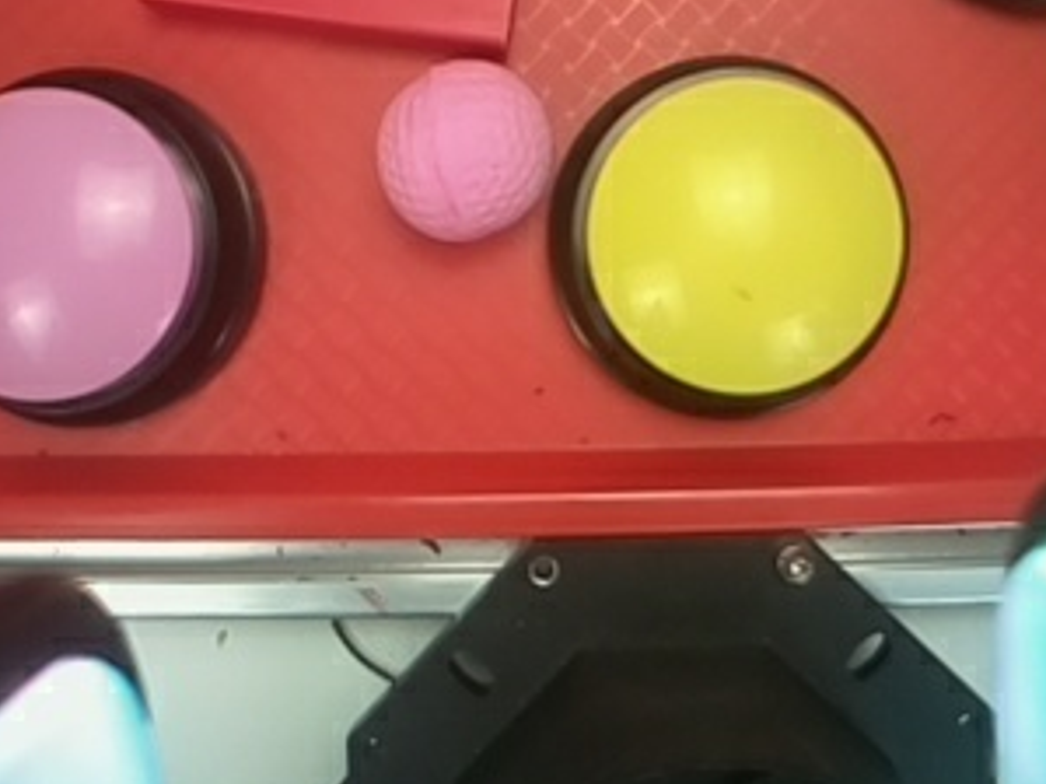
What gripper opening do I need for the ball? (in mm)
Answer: roughly 38 mm
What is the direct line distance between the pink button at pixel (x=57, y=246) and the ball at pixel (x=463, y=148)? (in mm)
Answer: roughly 93 mm
